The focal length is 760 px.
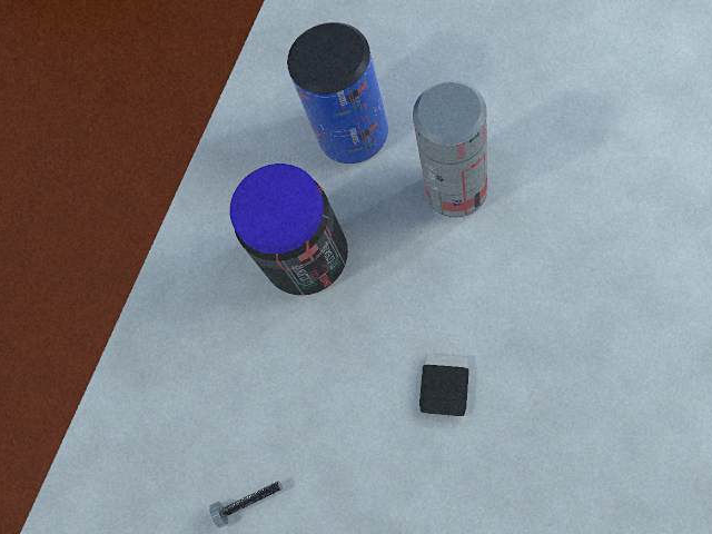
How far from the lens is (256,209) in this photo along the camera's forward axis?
569 millimetres

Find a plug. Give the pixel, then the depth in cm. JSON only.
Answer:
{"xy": [444, 385], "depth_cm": 59.7}

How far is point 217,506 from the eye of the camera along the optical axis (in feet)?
1.929

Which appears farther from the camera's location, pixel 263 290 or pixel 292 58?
pixel 263 290

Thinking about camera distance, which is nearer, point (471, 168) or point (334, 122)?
point (471, 168)

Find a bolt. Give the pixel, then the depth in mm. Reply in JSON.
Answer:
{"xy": [225, 512], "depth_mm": 590}

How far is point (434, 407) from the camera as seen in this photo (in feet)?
1.943

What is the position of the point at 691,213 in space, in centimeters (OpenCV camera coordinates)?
(27.6, -4.4, 62.5)

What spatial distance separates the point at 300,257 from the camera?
0.577m

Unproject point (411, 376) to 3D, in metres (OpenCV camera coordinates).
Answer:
(0.045, 0.089, 0.616)

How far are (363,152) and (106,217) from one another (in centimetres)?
126.0

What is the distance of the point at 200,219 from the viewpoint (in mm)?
699

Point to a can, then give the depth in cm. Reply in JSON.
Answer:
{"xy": [453, 147], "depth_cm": 54.1}

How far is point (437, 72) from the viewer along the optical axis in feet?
2.337

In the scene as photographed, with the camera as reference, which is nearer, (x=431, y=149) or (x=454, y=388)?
(x=431, y=149)

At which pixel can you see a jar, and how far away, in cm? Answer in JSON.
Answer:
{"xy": [289, 228], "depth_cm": 55.9}

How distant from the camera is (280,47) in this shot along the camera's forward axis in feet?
2.469

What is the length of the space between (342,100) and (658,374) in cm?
32.3

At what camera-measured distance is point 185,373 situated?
25.56 inches

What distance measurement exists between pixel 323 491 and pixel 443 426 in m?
0.107

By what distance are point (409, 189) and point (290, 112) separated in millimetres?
143
